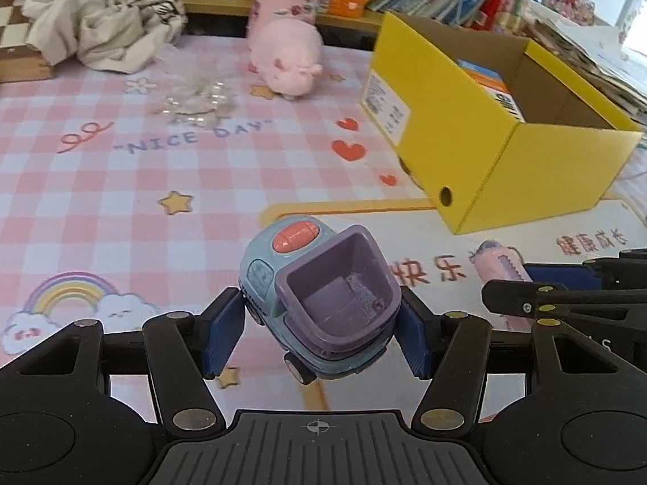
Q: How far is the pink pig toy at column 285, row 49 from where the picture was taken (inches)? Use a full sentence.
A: The pink pig toy at column 285, row 49 has a depth from the camera of 17.1 inches.
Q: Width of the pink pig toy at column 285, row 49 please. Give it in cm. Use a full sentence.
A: The pink pig toy at column 285, row 49 is roughly 8.2 centimeters across.
